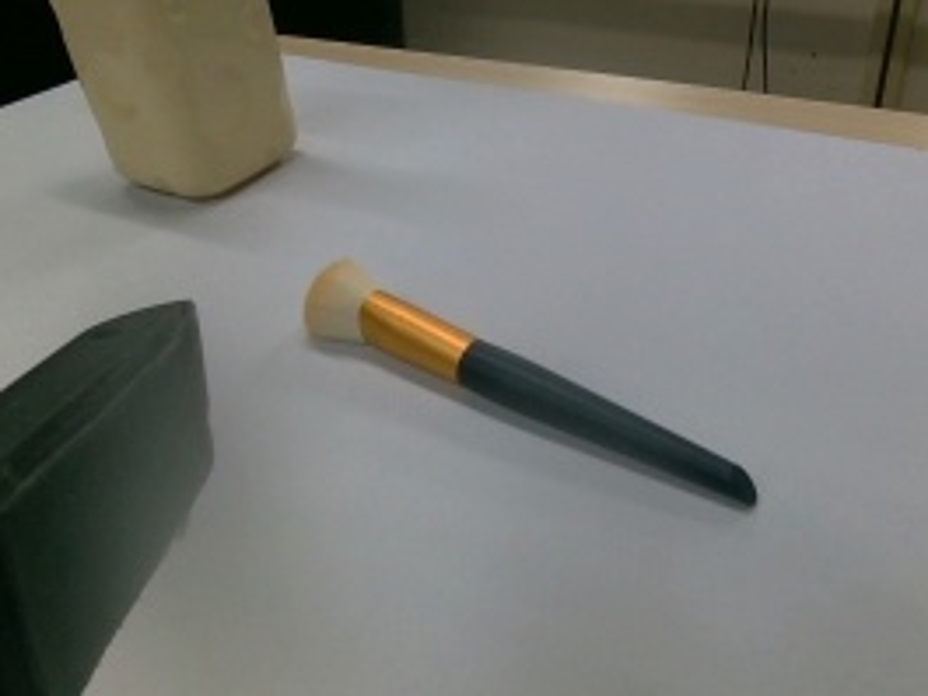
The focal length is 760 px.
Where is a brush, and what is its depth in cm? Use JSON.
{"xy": [355, 313], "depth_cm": 27.4}
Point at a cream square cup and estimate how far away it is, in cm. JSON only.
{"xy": [169, 33], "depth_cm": 34.5}
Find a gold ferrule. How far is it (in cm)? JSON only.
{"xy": [400, 330], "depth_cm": 26.5}
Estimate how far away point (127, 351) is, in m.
0.076
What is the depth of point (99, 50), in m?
0.357
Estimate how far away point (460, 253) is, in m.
0.333
